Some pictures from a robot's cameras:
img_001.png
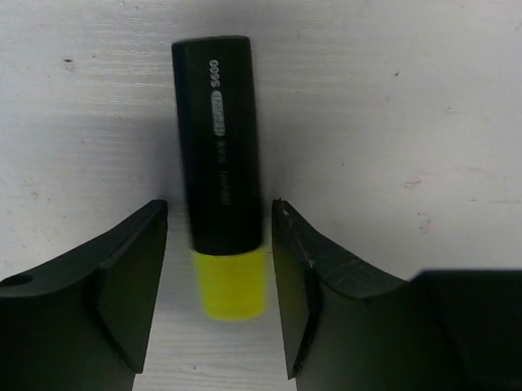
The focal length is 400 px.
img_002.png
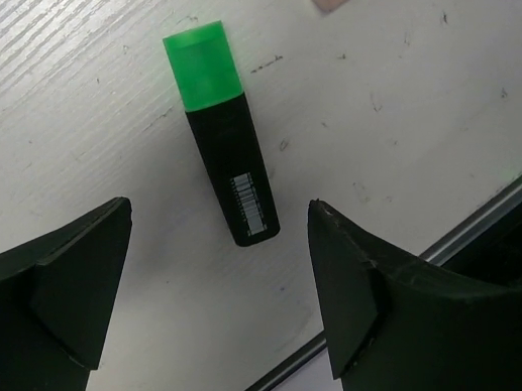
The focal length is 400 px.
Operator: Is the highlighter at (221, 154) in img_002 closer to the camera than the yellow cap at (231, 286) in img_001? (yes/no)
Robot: No.
